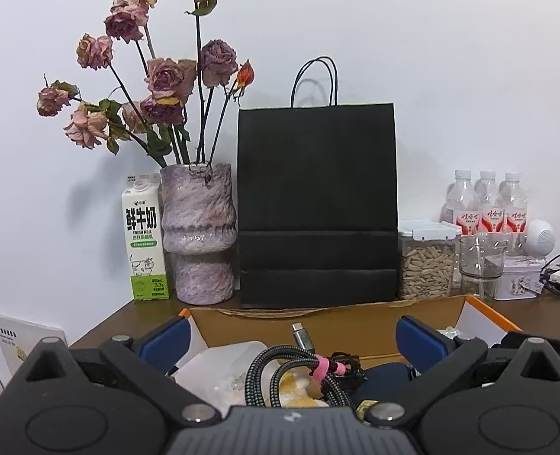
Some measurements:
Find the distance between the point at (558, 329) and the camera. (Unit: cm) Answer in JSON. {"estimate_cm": 32.4}
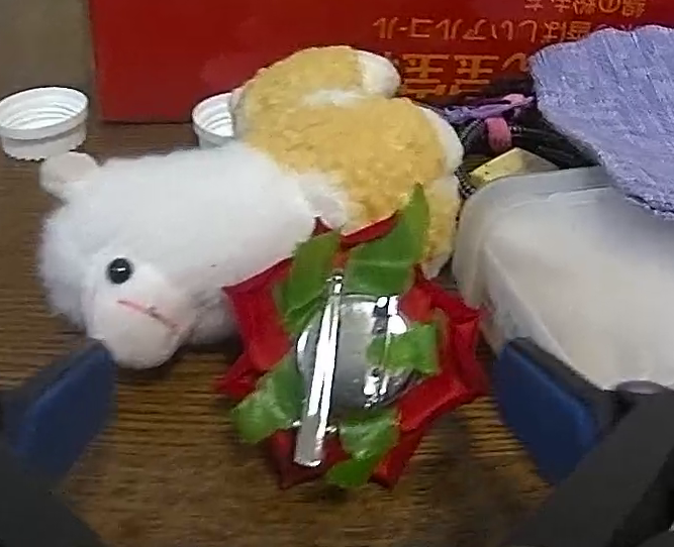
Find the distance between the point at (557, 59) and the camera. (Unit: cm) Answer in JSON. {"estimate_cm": 29.2}
